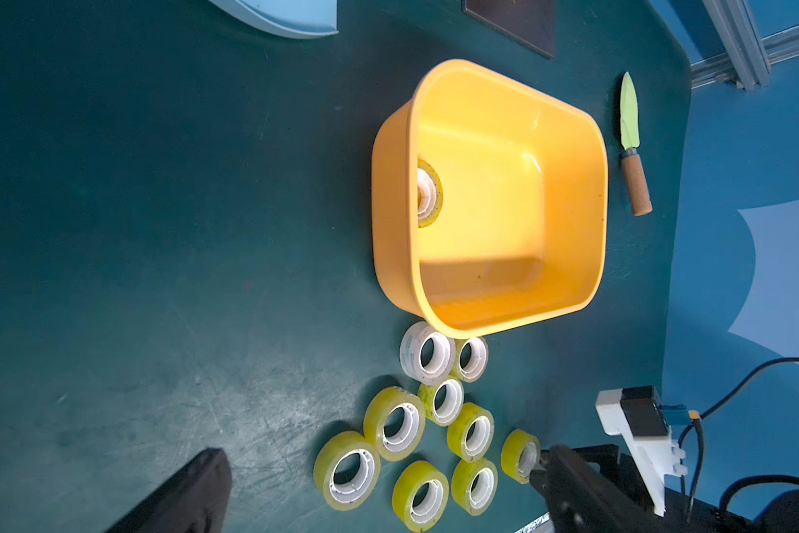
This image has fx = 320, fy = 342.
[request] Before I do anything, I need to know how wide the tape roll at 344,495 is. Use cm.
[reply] 4.7 cm
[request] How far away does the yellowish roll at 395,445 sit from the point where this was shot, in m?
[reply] 0.247 m
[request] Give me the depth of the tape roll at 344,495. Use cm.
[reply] 22.3 cm
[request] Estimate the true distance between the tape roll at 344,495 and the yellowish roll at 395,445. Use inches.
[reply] 1.9 in
